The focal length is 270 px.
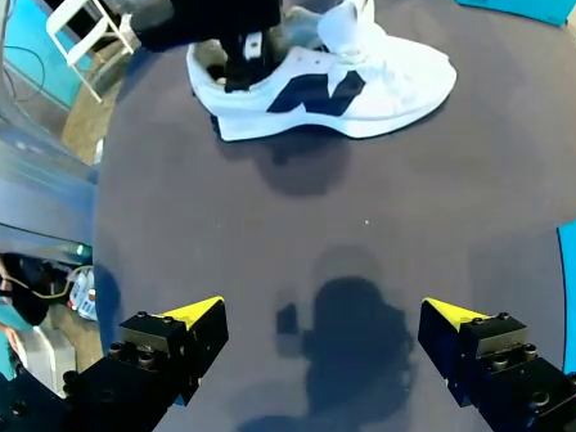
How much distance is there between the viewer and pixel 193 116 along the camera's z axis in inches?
13.46

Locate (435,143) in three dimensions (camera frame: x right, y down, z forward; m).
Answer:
(0.164, -0.082, 0.265)

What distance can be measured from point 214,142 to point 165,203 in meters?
0.100

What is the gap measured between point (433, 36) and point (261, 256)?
38.9cm

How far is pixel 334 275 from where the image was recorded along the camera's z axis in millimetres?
263

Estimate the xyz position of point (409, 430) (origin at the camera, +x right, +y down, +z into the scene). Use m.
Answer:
(0.124, 0.243, 0.209)

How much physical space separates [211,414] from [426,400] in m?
0.250

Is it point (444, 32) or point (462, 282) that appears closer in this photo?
point (462, 282)

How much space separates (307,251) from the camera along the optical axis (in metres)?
0.273

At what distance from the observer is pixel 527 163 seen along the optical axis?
9.14 inches

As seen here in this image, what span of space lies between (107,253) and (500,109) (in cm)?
58.1

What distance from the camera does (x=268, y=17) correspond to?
14.3 cm

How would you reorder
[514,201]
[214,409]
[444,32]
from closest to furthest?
1. [514,201]
2. [214,409]
3. [444,32]

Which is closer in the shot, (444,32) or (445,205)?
(445,205)

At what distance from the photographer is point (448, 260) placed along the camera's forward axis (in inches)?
9.43

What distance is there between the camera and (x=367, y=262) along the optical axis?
0.848 ft

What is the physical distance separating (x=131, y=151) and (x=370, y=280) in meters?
0.375

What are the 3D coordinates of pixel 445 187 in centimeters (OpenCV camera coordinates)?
(16.8, -3.0, 25.4)

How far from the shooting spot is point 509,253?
0.222 metres

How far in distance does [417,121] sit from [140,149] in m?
0.378

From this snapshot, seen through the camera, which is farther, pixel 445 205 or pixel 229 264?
pixel 229 264

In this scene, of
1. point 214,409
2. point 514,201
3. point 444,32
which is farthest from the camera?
point 444,32

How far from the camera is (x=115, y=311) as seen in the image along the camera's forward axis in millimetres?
312
